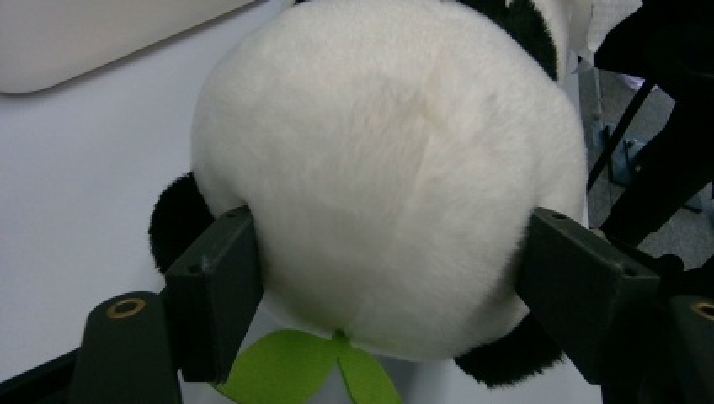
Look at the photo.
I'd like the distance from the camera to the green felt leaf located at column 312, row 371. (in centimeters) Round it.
15 centimeters

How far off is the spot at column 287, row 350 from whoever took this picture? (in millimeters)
158 millimeters

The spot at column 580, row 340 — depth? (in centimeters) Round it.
7 centimeters

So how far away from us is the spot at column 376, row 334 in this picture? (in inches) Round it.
4 inches

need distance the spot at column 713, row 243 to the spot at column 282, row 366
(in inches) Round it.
59 inches

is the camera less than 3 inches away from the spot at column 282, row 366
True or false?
false

